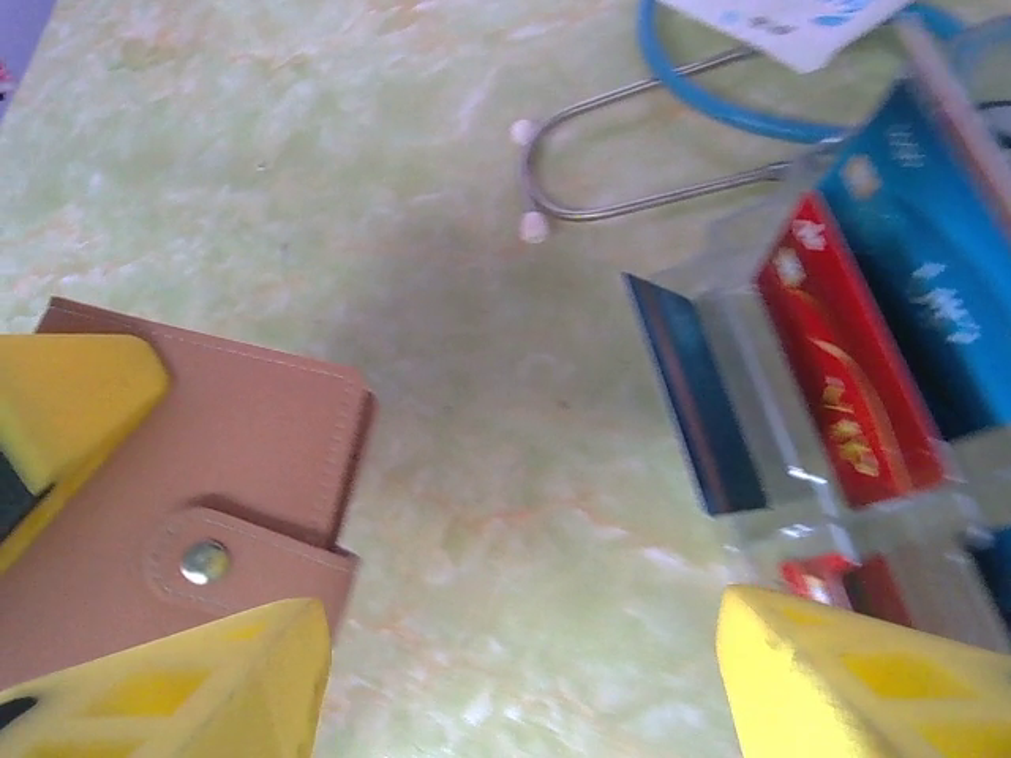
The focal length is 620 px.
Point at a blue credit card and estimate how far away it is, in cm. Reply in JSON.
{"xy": [697, 395], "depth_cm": 21.2}
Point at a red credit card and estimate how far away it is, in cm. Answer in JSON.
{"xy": [864, 403], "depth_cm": 17.0}
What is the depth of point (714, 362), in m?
0.24
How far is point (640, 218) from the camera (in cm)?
27.0
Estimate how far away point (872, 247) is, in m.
0.17
